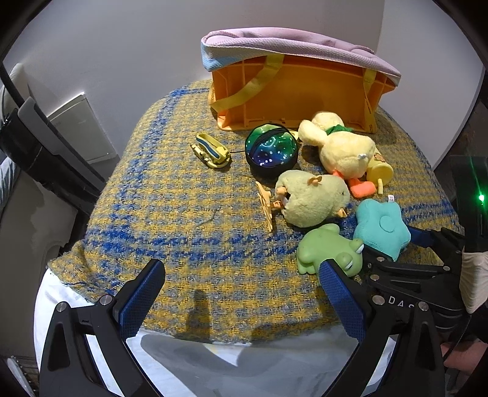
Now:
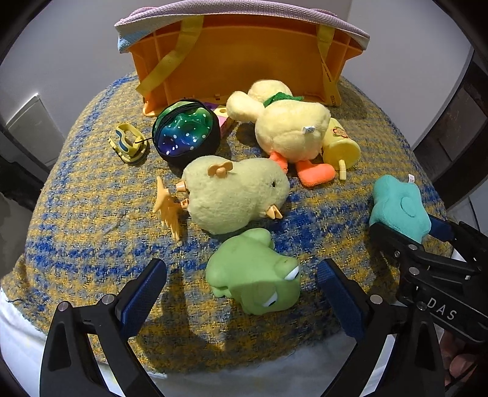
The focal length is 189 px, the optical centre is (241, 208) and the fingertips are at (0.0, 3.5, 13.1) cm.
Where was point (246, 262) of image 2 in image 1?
[330, 242]
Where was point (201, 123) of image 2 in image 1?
[289, 145]
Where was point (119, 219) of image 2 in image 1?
[213, 213]
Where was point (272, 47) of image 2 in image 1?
[329, 84]
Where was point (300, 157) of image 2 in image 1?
[352, 176]
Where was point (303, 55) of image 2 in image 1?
[351, 91]
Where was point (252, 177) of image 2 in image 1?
[331, 187]
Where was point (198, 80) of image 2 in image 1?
[269, 104]
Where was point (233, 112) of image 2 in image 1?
[306, 137]
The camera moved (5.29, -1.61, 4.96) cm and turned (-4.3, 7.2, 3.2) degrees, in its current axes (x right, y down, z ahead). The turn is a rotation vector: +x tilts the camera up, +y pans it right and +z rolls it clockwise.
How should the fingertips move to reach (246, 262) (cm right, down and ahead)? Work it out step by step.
Same point in image 1: (330, 242)
Lens distortion: too large to triangulate
Depth by eye ≈ 9.9 cm
Right of the camera = (x - centre x) × depth / focal length = (246 - 241) × 9.9 / 189 = 0.3 cm
Down from the camera = (y - centre y) × depth / focal length = (262 - 208) × 9.9 / 189 = 2.8 cm
Offset = (right, down, depth) - fingertips = (0.3, 2.8, 9.9) - (0.0, 3.5, 13.1) = (0.3, -0.7, -3.2) cm
Between the fingers? maybe
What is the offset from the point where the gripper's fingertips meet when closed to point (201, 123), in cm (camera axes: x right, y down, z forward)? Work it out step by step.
Same point in image 1: (289, 145)
Lens distortion: too large to triangulate
Depth by eye ≈ 12.7 cm
Right of the camera ≈ -3.0 cm
Down from the camera ≈ -6.3 cm
Offset = (right, down, depth) - fingertips = (-3.0, -6.3, 12.7) - (0.0, 3.5, 13.1) = (-3.0, -9.8, -0.4) cm
Between the fingers? no
